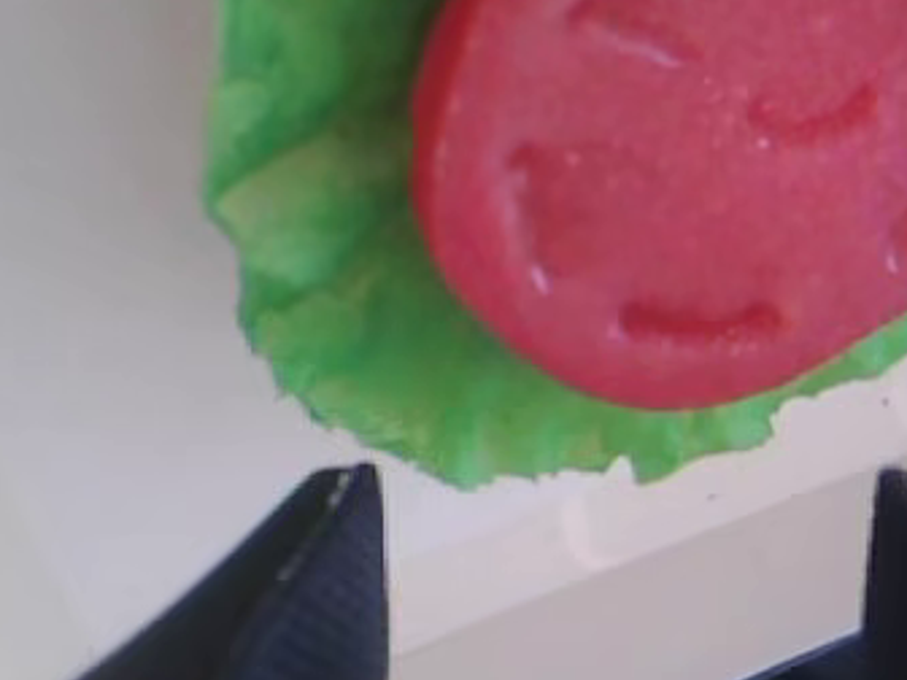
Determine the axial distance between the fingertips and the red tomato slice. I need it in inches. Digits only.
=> 1.3
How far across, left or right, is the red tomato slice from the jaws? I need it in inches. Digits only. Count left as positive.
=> -0.6
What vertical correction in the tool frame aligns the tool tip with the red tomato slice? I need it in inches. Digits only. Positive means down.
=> -1.5
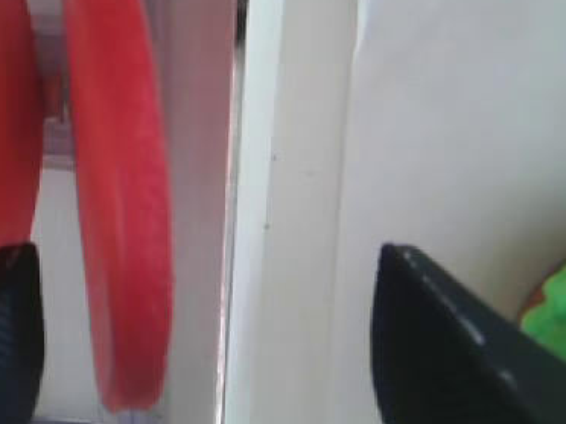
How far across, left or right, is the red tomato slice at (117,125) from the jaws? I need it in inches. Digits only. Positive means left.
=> 0.5
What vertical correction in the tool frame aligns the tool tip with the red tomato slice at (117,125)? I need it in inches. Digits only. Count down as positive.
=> -1.3
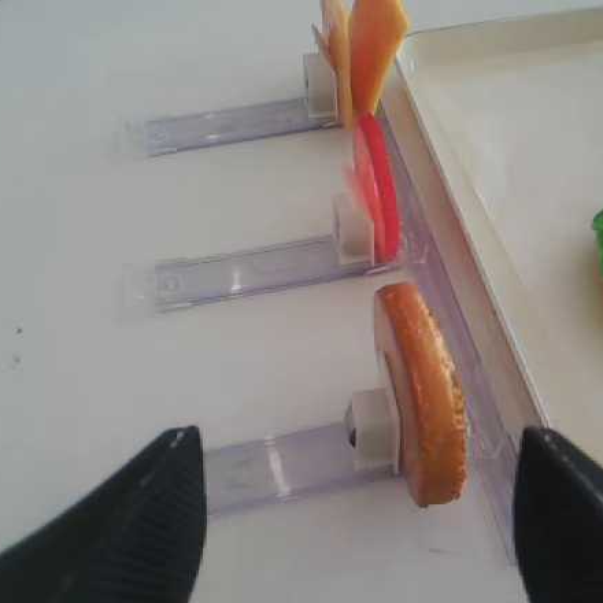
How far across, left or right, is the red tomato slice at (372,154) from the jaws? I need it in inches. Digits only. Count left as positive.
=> -0.4
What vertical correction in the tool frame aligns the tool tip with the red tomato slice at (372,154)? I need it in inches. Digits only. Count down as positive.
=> -0.5
